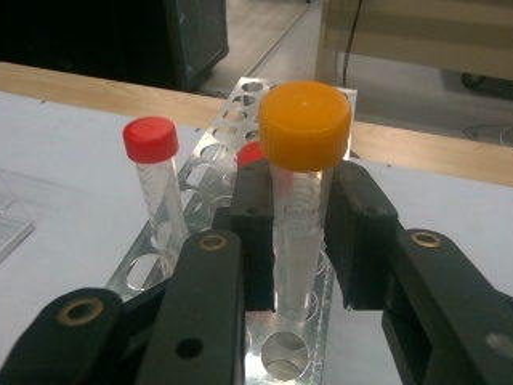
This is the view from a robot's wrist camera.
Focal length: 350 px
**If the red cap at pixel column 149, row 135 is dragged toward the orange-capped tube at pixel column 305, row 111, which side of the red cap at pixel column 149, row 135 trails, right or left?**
left

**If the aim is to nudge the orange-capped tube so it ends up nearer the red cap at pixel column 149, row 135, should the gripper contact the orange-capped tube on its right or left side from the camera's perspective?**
right

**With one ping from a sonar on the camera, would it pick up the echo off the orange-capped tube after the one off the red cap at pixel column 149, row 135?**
no

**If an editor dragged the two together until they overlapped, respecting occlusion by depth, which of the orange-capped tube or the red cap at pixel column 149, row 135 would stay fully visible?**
the orange-capped tube

